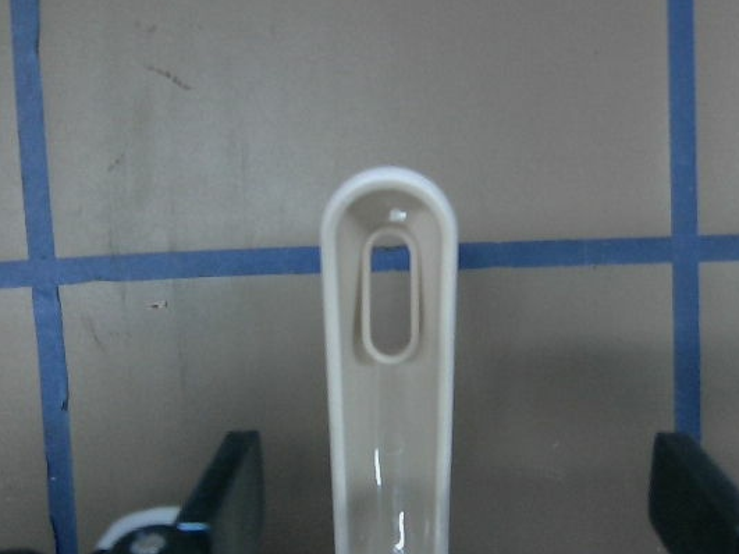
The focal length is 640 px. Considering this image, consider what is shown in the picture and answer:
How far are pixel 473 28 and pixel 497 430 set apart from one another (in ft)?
0.49

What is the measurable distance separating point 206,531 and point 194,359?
5.58 inches

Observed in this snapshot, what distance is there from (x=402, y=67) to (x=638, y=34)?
87 mm

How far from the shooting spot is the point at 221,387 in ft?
0.79

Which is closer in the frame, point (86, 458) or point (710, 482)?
point (710, 482)

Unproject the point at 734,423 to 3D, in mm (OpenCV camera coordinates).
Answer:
(136, 55, 231)

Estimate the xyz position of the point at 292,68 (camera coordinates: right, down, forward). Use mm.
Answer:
(-28, -76, 240)

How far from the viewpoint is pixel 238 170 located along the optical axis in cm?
24.1

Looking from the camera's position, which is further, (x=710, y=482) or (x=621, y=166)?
(x=621, y=166)

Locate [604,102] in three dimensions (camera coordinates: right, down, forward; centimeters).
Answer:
(8.7, -6.4, 23.5)

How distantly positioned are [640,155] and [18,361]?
243 millimetres

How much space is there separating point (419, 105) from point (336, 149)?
35mm

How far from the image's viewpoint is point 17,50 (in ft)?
0.80

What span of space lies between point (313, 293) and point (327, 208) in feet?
0.10

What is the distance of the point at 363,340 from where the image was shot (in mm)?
238

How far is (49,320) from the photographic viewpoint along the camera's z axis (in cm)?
24.5

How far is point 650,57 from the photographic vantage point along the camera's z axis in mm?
234

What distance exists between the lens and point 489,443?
9.29 inches

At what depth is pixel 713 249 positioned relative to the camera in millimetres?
233

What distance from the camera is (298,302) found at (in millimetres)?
241
